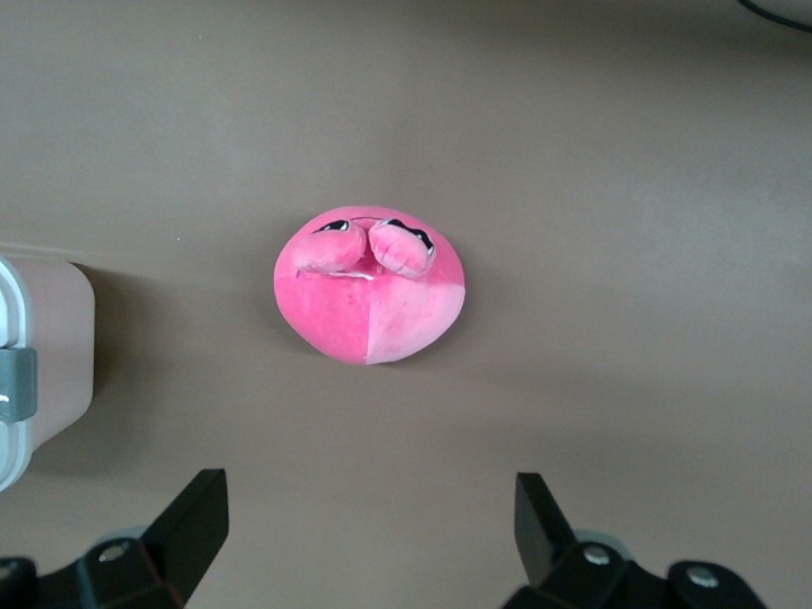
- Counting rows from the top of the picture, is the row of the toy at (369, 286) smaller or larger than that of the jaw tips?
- Smaller.
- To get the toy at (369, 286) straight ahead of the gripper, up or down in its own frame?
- Up.
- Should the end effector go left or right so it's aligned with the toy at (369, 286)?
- Left.
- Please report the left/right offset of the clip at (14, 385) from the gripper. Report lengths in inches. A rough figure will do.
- 12 in to the left.
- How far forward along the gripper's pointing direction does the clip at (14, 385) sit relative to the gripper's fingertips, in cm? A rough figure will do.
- 24 cm.
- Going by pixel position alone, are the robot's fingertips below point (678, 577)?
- No.
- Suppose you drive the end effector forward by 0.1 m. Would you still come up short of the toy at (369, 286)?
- Yes.
